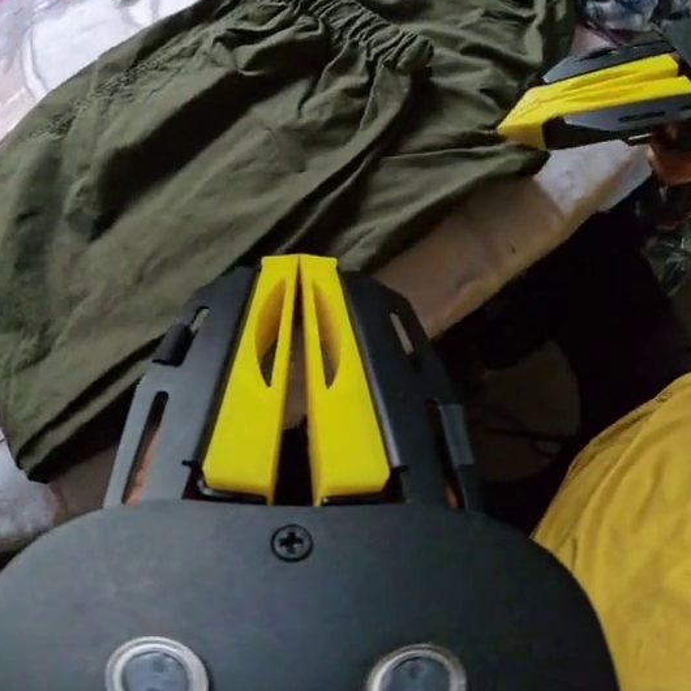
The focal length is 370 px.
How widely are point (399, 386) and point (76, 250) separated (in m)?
0.235

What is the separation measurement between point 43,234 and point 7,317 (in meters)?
0.066

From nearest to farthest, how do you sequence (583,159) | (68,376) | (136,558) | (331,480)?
(136,558) → (331,480) → (68,376) → (583,159)

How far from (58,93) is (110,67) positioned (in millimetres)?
57

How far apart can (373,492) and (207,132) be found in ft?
0.818

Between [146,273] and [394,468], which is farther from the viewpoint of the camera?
[146,273]

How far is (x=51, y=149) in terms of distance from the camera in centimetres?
19.7

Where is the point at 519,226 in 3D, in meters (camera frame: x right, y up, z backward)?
(0.126, 0.078, -0.238)

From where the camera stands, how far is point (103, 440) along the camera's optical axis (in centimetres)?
17.9

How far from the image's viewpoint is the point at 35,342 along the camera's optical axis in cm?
18.0

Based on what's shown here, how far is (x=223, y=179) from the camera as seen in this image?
203 mm

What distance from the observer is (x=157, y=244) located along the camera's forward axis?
19.7 cm

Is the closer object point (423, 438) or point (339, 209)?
point (423, 438)

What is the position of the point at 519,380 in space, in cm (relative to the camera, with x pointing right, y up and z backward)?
(45.6, -10.3, -92.8)

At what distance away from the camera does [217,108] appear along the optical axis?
0.691 ft

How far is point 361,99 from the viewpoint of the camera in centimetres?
21.1

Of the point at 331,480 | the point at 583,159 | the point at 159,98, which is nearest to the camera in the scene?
the point at 331,480

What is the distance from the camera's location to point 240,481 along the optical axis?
66mm

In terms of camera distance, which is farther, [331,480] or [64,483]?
[64,483]

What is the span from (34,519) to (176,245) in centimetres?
21.7

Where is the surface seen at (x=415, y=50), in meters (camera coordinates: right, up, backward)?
(0.058, 0.201, -0.202)

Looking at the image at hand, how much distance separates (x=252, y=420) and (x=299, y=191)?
15.4 centimetres

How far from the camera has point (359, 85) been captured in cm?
21.1
